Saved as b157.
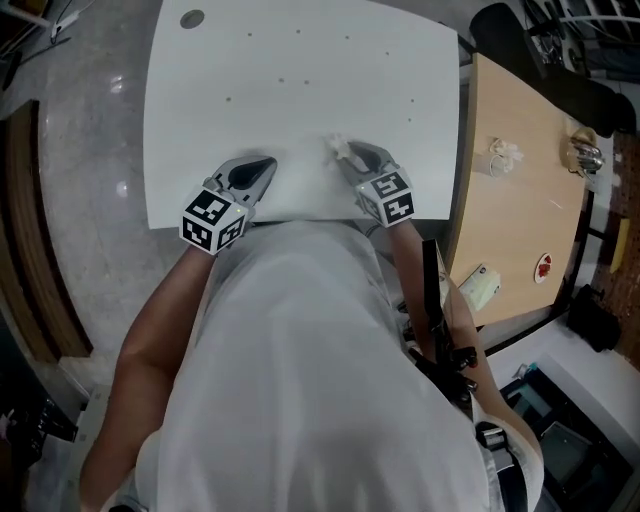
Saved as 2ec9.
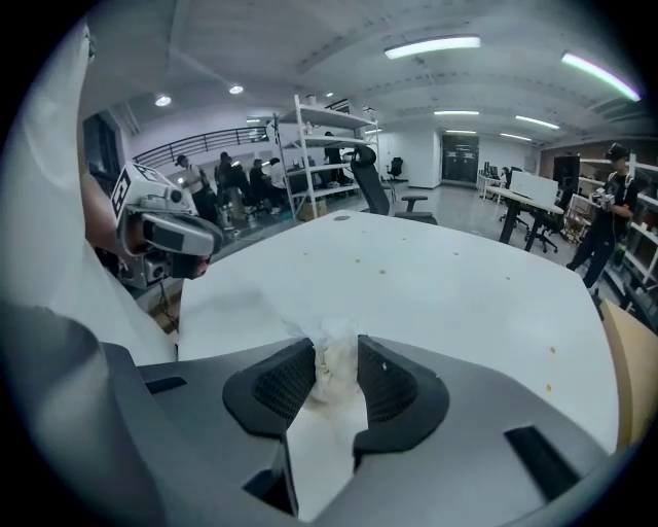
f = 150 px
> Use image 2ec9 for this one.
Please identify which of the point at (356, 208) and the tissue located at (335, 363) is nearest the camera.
The tissue located at (335, 363).
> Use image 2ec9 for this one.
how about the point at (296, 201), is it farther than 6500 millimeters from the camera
no
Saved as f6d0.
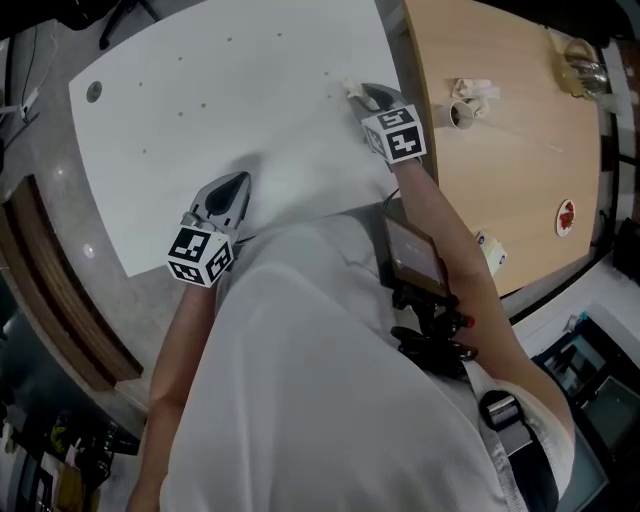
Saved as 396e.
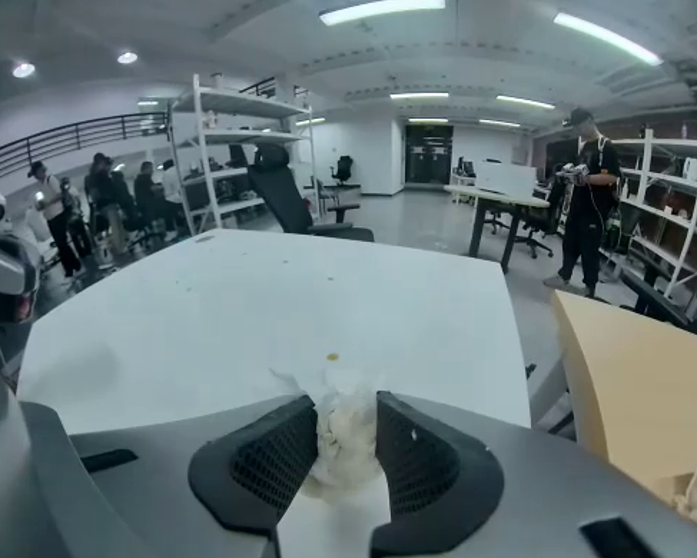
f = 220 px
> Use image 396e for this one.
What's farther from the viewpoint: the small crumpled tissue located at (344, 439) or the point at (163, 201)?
The point at (163, 201) is farther.
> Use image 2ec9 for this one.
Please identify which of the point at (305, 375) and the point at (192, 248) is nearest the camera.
That would be the point at (305, 375).
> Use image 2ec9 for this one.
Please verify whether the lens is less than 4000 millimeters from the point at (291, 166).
yes
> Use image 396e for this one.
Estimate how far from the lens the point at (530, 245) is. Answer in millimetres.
Its depth is about 2329 millimeters.
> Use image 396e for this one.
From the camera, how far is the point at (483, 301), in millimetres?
About 238 millimeters.
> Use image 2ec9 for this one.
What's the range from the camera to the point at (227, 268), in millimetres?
Close to 336 millimeters.
